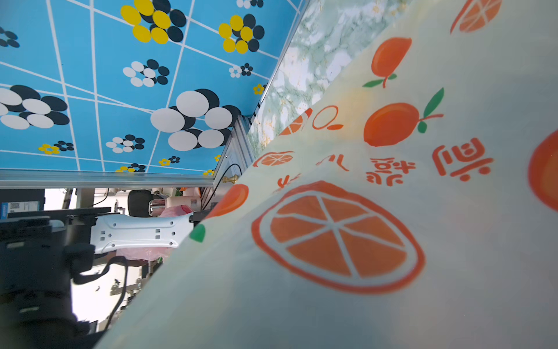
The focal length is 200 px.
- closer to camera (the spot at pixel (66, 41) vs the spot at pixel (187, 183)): the spot at pixel (66, 41)
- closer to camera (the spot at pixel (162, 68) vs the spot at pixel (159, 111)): the spot at pixel (162, 68)
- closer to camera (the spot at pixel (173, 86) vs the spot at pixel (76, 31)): the spot at pixel (76, 31)
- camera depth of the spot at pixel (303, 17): 387 mm
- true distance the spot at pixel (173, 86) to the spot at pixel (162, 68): 42 mm
